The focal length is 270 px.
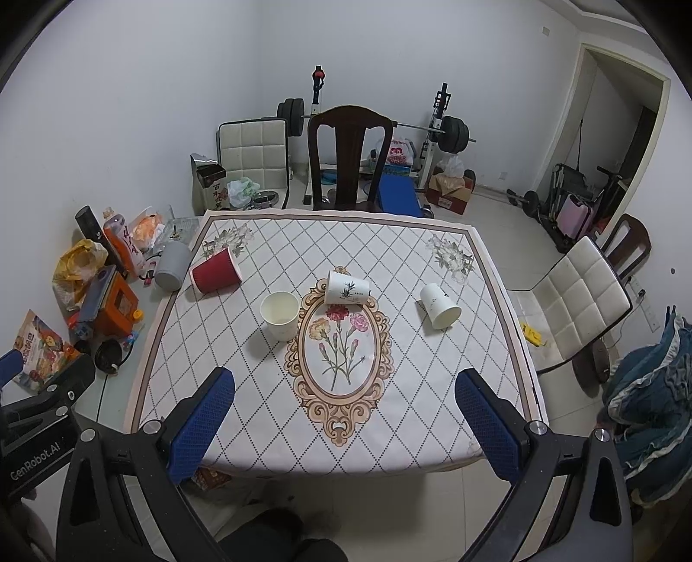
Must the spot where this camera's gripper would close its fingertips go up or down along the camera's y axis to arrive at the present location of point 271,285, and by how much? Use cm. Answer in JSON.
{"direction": "up", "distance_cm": 5.8}

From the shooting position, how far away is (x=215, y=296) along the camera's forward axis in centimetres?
59.8

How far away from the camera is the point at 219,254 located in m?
0.571

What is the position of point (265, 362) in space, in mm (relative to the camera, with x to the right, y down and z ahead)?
(-158, 138, 510)

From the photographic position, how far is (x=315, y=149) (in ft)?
3.938

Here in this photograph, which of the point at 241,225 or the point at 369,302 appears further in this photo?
the point at 241,225

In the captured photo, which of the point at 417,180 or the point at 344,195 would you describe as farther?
the point at 417,180

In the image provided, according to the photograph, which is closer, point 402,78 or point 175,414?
point 175,414

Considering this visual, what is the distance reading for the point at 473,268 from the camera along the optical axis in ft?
2.375

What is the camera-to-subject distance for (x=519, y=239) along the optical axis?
6.999 ft

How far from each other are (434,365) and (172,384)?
21.96 inches

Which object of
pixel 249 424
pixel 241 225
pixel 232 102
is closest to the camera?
pixel 249 424

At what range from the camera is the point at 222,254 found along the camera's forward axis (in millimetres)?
569

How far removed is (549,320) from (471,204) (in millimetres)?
1800

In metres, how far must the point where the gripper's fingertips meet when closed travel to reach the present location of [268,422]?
0.391

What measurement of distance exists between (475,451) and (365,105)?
96.53 inches

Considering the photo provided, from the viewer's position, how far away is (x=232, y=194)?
4.040ft

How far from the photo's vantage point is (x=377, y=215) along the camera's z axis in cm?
83.4

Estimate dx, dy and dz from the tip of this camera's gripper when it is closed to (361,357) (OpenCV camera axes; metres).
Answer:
(0.035, 0.094, 0.404)

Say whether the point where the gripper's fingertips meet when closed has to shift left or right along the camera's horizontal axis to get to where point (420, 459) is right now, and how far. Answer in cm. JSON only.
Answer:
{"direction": "right", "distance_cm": 13.9}

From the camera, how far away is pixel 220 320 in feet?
1.833

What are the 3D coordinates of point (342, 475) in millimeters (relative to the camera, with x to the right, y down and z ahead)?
(-3, 323, 394)

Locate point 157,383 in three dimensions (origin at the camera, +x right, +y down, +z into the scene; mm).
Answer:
(-400, 193, 446)

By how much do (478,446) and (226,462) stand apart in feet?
1.588

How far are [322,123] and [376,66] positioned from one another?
1.200m

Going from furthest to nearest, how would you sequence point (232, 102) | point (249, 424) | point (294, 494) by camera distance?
1. point (232, 102)
2. point (294, 494)
3. point (249, 424)

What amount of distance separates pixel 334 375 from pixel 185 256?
48.3 cm
